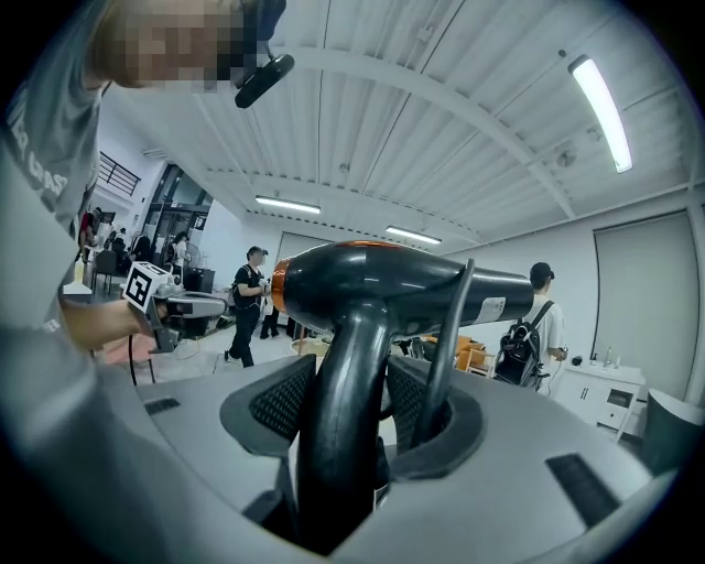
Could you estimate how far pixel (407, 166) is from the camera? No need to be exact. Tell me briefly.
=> 6ft, roughly.
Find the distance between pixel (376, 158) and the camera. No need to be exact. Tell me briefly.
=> 6ft.
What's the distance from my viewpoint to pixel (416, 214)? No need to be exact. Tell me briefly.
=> Pixel (416, 214) sits about 9ft away.
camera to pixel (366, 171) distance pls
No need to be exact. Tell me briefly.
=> Around 7ft.
